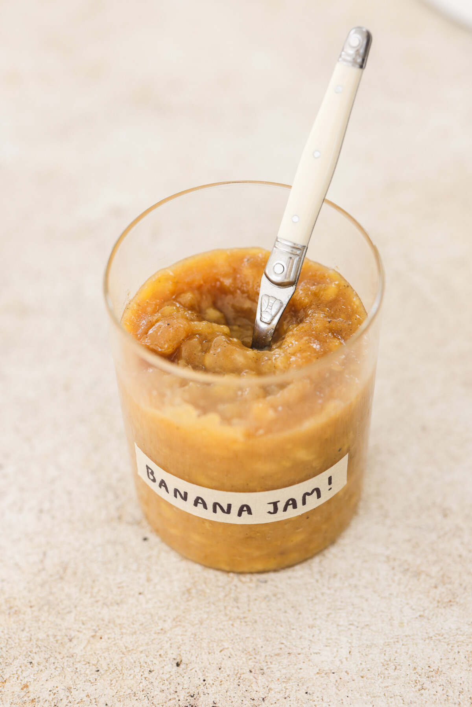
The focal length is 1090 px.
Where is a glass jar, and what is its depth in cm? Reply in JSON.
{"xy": [252, 425], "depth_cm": 30.8}
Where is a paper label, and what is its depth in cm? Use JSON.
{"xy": [242, 501], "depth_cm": 32.6}
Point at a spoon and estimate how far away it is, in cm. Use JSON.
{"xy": [310, 188], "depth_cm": 31.3}
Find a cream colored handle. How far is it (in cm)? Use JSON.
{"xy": [320, 156], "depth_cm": 30.9}
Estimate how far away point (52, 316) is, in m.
0.453
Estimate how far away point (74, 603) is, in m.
0.357
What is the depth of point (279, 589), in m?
0.358
